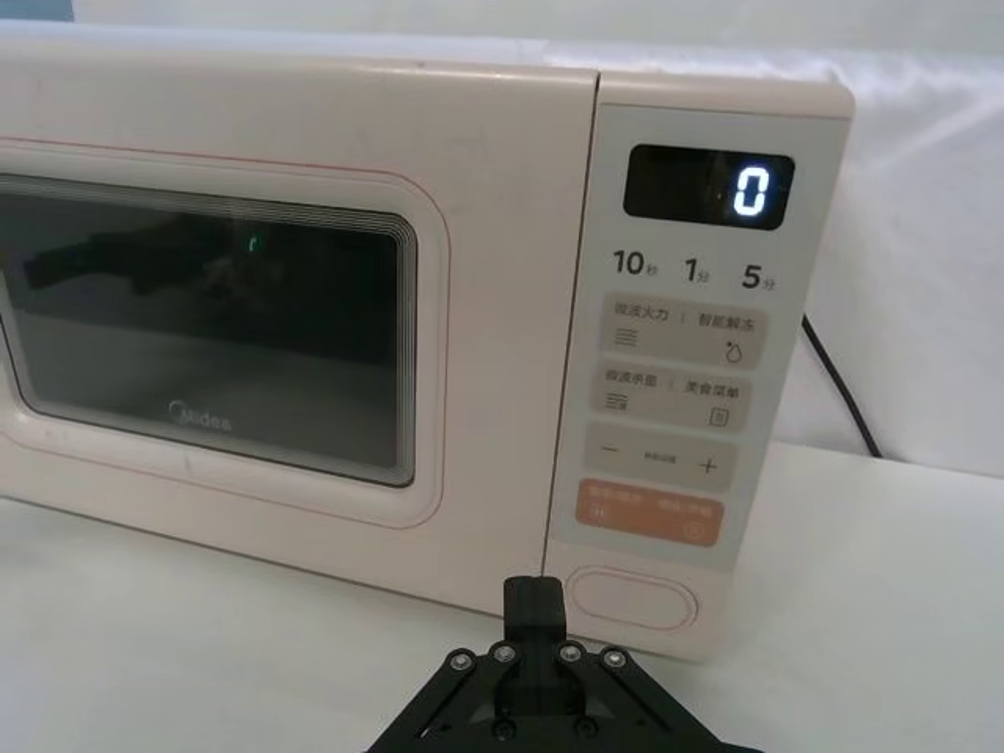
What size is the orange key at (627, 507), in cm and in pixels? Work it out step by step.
Real size ≈ 5.7 cm
Opposite edges: (578, 498), (718, 525)
Apparent size = sqrt((718 - 578)^2 + (525 - 498)^2) = 143 px
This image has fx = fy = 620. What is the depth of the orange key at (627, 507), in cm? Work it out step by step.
Depth = focal length * real size / apparent size = 620 * 5.7 / 143 = 24.7 cm
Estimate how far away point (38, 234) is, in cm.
28.4
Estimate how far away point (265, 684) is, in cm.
27.0
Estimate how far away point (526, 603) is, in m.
0.155
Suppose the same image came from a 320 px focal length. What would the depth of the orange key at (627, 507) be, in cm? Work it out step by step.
Depth = focal length * real size / apparent size = 320 * 5.7 / 143 = 12.8 cm
